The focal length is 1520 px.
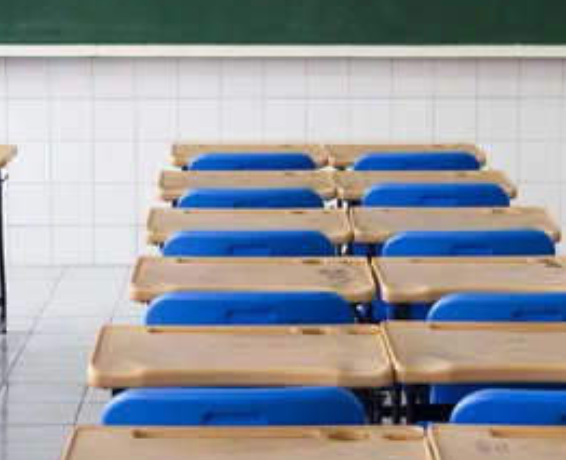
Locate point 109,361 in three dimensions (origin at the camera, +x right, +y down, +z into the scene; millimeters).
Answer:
(-368, 279, 3228)

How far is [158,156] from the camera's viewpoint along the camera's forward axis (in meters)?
8.22

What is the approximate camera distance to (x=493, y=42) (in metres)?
8.07

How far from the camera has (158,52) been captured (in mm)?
7991

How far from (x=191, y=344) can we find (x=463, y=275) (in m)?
1.05

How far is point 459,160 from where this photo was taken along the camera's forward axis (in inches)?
251

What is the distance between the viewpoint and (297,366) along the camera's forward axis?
10.5 ft

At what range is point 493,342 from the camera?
3.42 m

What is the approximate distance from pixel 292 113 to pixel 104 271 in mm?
1317

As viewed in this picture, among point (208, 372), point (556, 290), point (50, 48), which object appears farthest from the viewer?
point (50, 48)

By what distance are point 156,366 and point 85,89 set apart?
5101mm

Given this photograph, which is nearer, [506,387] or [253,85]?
[506,387]

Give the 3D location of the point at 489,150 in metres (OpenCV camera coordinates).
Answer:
(1.12, -0.43, 8.24)

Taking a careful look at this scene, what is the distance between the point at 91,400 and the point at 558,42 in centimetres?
356

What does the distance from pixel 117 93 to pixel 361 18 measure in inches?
53.7

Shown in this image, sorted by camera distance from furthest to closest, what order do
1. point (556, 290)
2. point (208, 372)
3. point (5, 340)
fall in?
point (5, 340) → point (556, 290) → point (208, 372)

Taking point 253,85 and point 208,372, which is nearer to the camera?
point 208,372

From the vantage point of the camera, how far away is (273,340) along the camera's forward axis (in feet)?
11.2

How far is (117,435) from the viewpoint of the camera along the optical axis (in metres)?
2.72

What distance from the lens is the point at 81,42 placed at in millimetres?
8022

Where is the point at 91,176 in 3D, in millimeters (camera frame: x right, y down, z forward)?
(-1037, -293, 8238)

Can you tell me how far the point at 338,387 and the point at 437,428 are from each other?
12.7 inches

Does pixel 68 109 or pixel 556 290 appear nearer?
pixel 556 290
